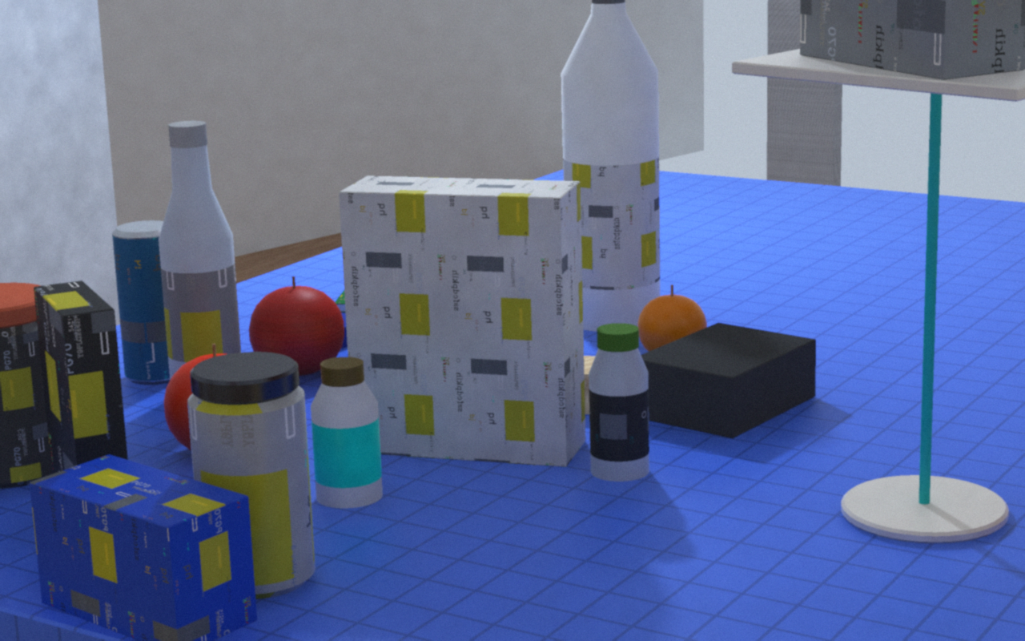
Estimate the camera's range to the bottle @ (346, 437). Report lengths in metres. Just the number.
1.32

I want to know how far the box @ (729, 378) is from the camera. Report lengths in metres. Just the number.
1.44

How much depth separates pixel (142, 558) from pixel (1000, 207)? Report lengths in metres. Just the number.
1.09

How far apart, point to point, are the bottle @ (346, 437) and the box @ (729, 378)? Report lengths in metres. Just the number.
0.31

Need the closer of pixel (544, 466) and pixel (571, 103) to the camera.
pixel (544, 466)

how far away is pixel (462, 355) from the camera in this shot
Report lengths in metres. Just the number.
1.40

